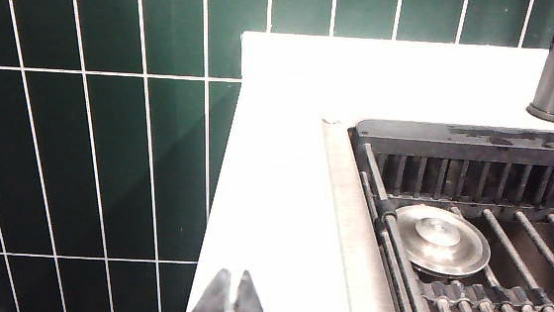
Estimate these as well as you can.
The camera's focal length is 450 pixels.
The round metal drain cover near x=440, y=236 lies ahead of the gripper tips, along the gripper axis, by 217 mm.
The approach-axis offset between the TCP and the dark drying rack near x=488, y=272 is 191 mm.
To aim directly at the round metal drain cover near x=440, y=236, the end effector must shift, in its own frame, down.
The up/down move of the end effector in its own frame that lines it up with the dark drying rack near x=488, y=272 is 217 mm down.
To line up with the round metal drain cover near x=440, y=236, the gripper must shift right.
